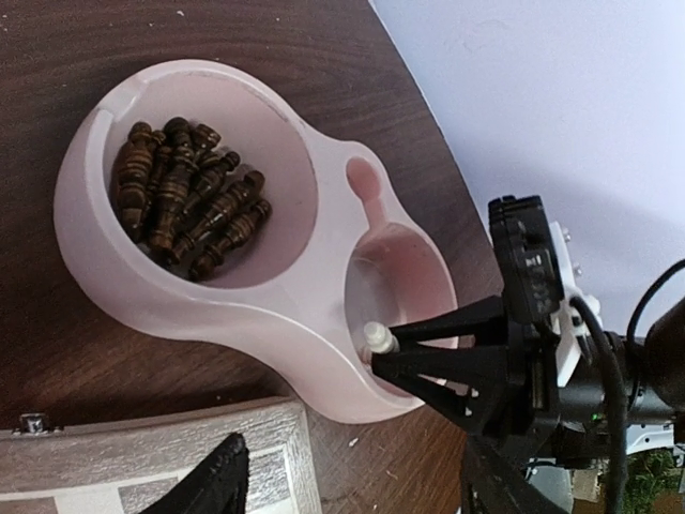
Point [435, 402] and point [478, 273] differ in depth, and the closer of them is point [435, 402].
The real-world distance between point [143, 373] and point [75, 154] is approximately 11.3 cm.
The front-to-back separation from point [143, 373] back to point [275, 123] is 4.5 cm.
